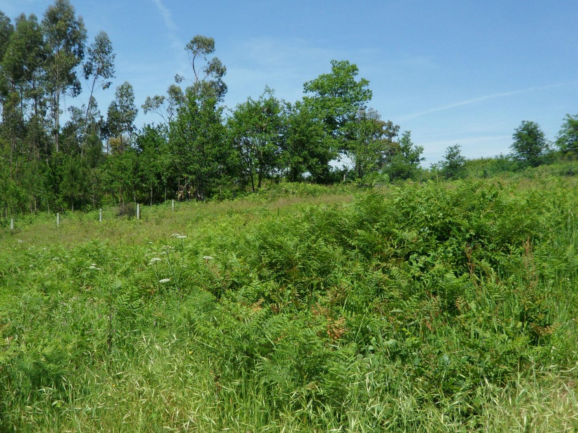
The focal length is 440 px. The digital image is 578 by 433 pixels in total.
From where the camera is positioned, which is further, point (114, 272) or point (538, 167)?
point (538, 167)

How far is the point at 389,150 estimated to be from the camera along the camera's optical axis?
150 ft

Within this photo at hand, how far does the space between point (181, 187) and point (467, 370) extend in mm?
39570

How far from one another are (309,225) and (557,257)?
11.0ft

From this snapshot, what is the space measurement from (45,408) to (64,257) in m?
6.47

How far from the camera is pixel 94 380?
4.10 metres

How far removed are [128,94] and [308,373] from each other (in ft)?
180

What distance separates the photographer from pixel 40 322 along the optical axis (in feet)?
17.7

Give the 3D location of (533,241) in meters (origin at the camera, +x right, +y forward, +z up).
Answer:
(3.07, 5.34, -0.31)

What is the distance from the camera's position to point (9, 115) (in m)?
46.5

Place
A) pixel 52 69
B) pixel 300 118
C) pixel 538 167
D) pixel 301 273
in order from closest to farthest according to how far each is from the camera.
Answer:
pixel 301 273
pixel 538 167
pixel 300 118
pixel 52 69

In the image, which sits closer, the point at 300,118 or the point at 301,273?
the point at 301,273

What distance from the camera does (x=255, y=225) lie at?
10153 mm

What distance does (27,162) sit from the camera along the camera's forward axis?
41.7 metres

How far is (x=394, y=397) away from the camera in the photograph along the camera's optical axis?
3365mm

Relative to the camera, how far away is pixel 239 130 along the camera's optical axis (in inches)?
1463

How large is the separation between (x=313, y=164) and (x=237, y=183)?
7194 millimetres

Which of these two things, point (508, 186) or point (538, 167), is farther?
point (538, 167)

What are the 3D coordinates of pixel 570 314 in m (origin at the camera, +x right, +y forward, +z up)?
(2.66, 4.00, -0.92)

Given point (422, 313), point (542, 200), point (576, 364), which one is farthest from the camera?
point (542, 200)

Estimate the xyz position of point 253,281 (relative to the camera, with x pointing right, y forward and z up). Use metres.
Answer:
(-0.43, 5.34, -0.79)

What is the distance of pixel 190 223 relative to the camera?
16.2m

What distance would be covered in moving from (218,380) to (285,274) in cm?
205
